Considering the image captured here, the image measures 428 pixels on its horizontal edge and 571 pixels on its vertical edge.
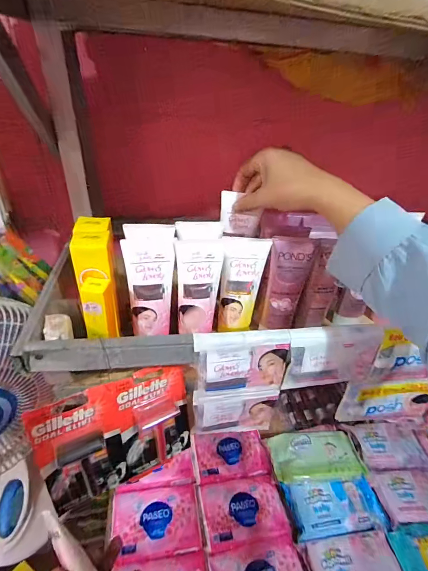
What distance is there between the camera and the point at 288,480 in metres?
0.613

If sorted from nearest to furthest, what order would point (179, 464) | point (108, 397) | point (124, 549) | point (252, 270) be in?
point (108, 397) → point (252, 270) → point (124, 549) → point (179, 464)

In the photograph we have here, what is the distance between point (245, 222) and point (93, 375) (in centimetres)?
27.1

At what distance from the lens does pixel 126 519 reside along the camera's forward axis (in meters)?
0.567

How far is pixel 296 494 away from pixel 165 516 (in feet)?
0.832

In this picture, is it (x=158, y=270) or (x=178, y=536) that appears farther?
(x=178, y=536)

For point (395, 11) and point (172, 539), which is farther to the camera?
point (172, 539)

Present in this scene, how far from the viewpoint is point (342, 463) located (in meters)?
0.633

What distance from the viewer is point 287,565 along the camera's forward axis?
53.1 cm

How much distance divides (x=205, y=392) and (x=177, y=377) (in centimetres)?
4.0

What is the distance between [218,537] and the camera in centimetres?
56.2

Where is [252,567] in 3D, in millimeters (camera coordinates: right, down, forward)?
(65, 481, 532)

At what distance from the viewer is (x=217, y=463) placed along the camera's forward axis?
660mm

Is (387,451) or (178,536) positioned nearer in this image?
(178,536)

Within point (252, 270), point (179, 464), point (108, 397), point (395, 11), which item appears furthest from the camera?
point (179, 464)

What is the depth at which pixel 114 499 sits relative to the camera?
0.592 meters

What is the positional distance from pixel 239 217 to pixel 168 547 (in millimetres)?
576

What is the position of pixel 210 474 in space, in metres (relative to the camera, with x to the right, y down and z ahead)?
(-0.008, 0.391, 0.644)

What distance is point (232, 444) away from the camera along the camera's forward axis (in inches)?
27.52

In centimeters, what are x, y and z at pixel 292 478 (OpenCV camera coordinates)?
(15.5, 38.2, 61.4)

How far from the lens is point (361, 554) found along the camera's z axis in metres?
0.538

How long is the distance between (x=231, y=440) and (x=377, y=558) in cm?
31.8

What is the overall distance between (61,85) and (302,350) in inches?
17.25
